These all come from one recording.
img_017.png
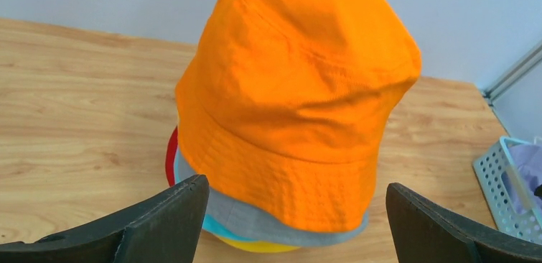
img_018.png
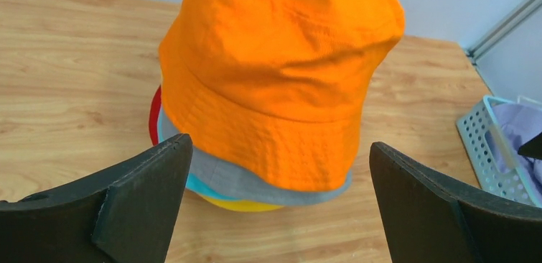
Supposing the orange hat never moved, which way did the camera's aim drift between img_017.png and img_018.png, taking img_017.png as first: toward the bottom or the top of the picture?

the bottom

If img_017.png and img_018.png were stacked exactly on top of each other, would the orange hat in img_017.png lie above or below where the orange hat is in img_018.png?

below

